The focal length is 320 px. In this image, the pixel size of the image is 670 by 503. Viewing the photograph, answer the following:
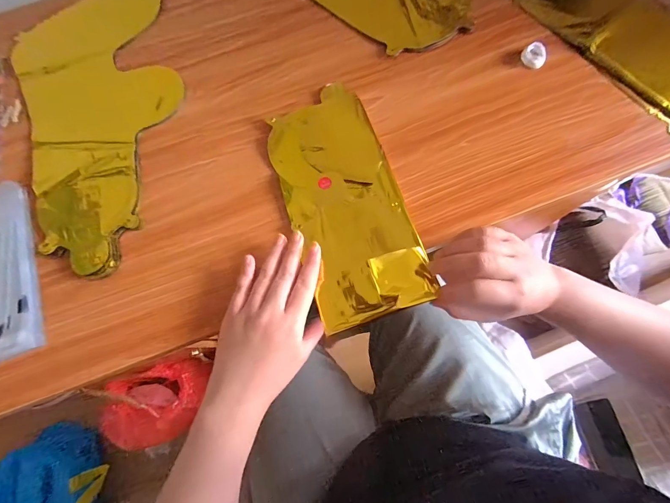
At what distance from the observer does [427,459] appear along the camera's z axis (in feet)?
1.384

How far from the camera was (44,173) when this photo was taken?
0.382 meters

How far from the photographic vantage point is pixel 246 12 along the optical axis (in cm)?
44.1

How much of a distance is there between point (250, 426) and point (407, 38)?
47.9 cm

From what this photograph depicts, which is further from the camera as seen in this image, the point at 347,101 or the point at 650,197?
the point at 650,197

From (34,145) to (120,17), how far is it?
0.210 meters

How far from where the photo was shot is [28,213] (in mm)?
368

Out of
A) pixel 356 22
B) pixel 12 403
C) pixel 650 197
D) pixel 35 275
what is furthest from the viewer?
pixel 650 197

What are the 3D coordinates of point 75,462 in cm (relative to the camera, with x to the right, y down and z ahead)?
(-80.5, 65.4, 100.4)

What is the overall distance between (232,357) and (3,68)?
0.504 metres

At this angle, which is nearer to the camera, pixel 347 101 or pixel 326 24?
pixel 347 101

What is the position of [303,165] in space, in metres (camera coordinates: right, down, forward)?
(-0.036, -0.099, 0.369)

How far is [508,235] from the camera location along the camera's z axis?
30.5 centimetres

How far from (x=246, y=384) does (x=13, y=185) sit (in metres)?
0.367

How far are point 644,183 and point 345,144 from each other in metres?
1.041

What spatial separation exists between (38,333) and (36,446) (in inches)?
37.06

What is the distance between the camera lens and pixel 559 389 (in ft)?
1.906

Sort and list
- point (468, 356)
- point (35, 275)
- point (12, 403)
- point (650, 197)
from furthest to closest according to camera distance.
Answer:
point (650, 197) → point (468, 356) → point (35, 275) → point (12, 403)

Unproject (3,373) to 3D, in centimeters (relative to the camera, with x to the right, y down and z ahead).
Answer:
(-31.8, 11.7, 31.1)

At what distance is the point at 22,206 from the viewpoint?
0.370 meters

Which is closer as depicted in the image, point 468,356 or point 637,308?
point 637,308

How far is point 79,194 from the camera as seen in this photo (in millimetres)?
371

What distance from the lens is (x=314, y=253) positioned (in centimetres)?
31.4
